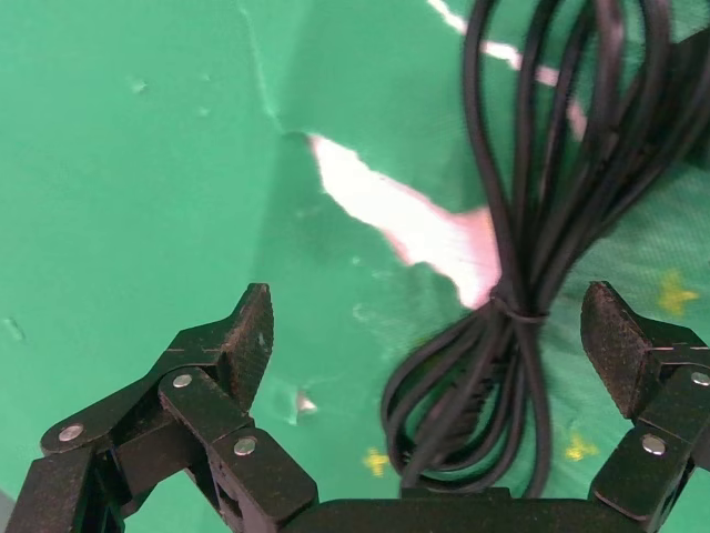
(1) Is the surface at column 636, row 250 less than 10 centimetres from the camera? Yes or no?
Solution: no
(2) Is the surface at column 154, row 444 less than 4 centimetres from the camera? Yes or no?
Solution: no
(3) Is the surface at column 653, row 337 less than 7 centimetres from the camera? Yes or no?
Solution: no
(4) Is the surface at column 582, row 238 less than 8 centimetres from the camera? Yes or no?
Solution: no
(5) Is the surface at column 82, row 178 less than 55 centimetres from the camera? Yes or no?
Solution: yes
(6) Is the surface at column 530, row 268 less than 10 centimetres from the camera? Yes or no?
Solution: no
